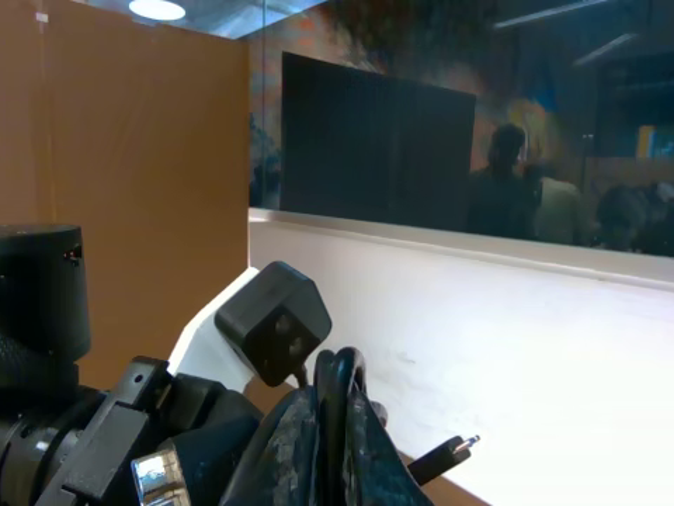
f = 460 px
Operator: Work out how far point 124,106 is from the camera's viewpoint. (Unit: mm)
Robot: Somewhere near 871 mm.
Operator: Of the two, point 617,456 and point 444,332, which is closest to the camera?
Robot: Should be point 617,456.
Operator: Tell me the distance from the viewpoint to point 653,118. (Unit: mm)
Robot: Estimated at 548 mm.
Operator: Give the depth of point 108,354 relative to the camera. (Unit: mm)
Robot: Around 921 mm.
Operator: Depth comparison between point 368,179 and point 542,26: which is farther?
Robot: The more distant is point 368,179.
